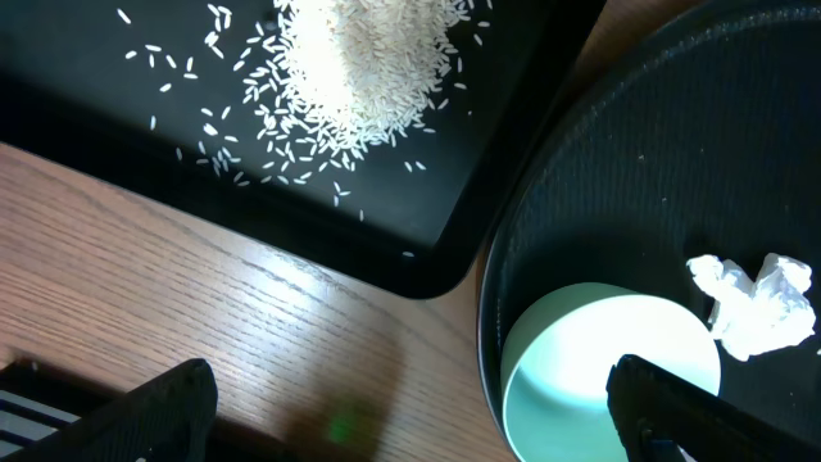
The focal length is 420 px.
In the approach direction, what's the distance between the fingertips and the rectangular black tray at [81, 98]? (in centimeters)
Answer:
Roughly 14.5 centimeters.
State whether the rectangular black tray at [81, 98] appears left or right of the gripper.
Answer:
Left.
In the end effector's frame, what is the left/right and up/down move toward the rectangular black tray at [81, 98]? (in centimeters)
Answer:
16.7 centimeters to the left, then 4.1 centimeters up.
